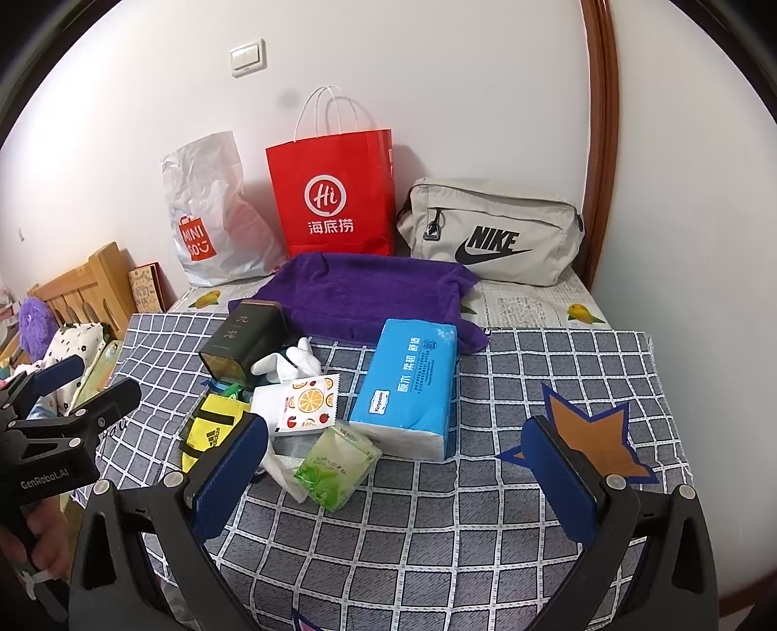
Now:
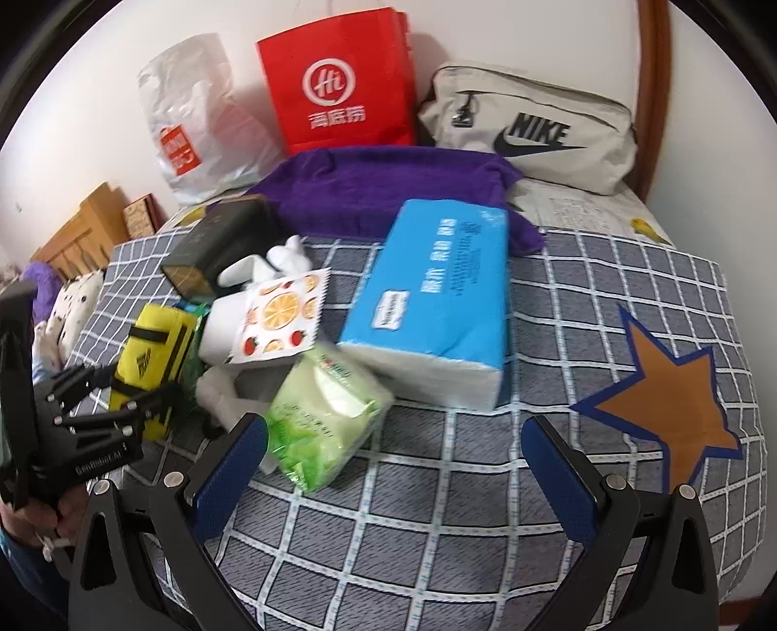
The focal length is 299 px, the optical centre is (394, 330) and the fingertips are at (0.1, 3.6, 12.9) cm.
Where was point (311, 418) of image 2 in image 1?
[333, 464]
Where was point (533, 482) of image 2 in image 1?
[469, 499]
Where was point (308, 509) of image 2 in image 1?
[328, 524]
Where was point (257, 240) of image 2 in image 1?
[273, 337]
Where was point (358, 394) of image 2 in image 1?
[362, 449]
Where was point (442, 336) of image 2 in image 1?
[408, 417]
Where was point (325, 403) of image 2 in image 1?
[341, 455]
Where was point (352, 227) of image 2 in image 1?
[346, 334]
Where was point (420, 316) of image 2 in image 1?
[396, 406]
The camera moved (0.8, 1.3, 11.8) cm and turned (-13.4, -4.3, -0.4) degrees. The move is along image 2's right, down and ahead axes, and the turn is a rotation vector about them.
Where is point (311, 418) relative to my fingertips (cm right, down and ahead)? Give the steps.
In image 1: (333, 464)
Lens distortion: small
Without the rotation = (333, 464) rotated by (13.4, 4.3, 0.4) degrees = (359, 385)
Shift in x = 359 − 311 = 48 px
Pixels from centre = 359 − 394 = -35 px
Depth = (focal length × move right − pixels from centre × move ahead) / shift = (299 × 0.8 − (-35) × 11.8) / 48 = (239.2 − (-413)) / 48 = 652.2 / 48 = 13.6 cm
Right of the camera ≈ -4.0 cm
Down from the camera ≈ 4.2 cm
From the fingertips = (right, down, depth) − fingertips = (-4.0, 4.2, 13.6) − (0.1, 3.6, 12.9) = (-4.1, 0.6, 0.7) cm
Between the fingers? maybe
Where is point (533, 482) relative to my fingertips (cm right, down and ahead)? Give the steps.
In image 1: (469, 499)
Lens distortion: too large to triangulate
Depth by eye ≈ 13.5 cm
Right of the camera ≈ 7.6 cm
Down from the camera ≈ 8.3 cm
From the fingertips = (right, down, depth) − fingertips = (7.6, 8.3, 13.5) − (0.1, 3.6, 12.9) = (7.5, 4.7, 0.6) cm
Between the fingers? no
